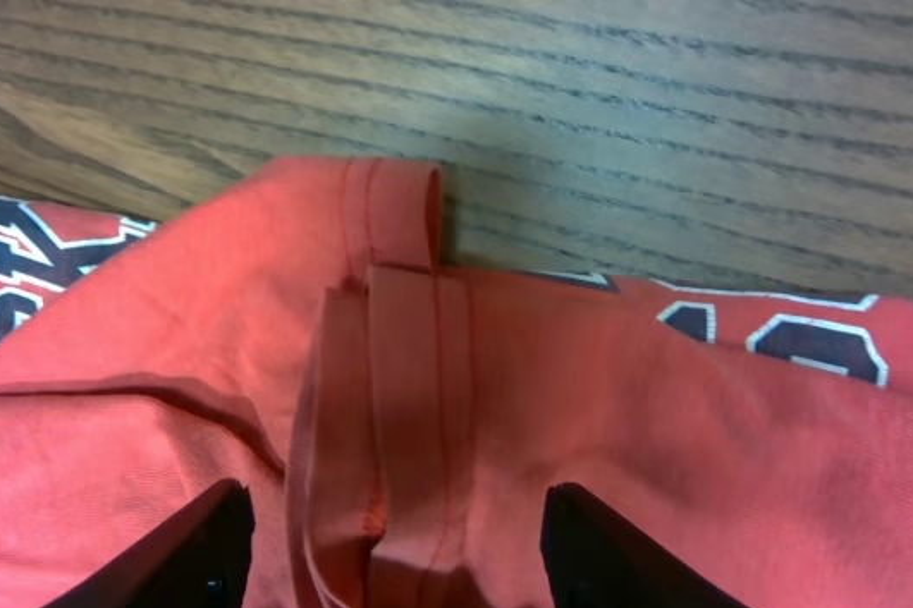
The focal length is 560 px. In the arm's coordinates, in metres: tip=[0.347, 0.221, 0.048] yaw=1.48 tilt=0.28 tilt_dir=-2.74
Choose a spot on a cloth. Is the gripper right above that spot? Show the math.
Cloth: pixel (269, 354)
Where the gripper would land: (408, 461)
Offset right in the image ≈ -0.035 m
Offset up in the image ≈ 0.017 m
Image right, in the arm's axes = (cos(yaw), sin(yaw)) = (cos(1.48), sin(1.48)) = (0.091, 0.996)
Image up, in the arm's axes = (-sin(yaw), cos(yaw)) = (-0.996, 0.091)
Move = offset right × image right + offset up × image up = -0.035 × (0.091, 0.996) + 0.017 × (-0.996, 0.091) = (-0.020, -0.033) m
New position = tip + move = (0.347, 0.221) + (-0.020, -0.033) = (0.327, 0.188) m
Distance to move = √((-0.020)² + (-0.033)²) = 0.039 m
Lined up (within 0.02 m)? 0.039 ≥ 0.02, so no
